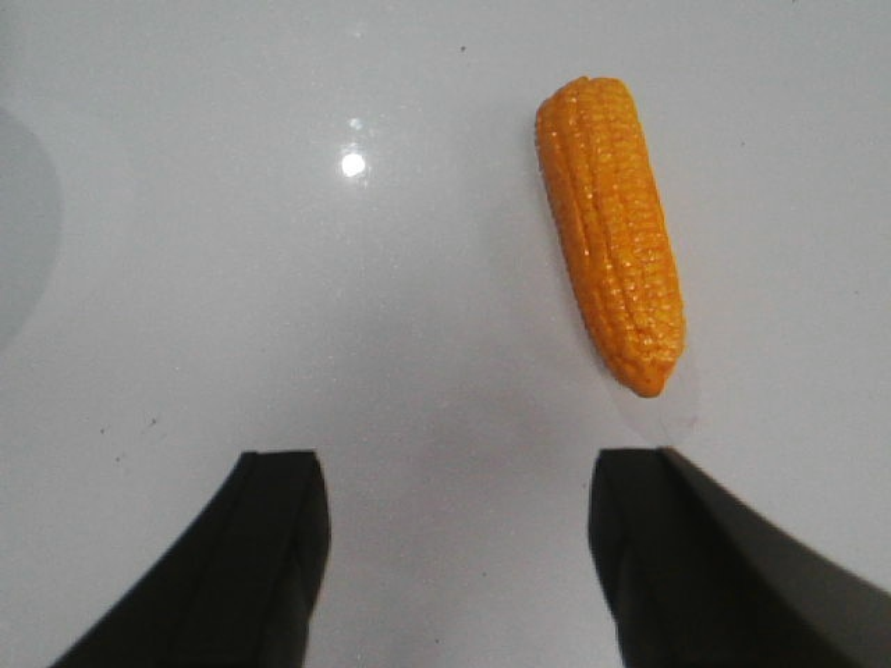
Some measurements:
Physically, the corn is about 5.3 inches in length.
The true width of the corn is 1.6 inches.
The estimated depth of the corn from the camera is 10.9 inches.
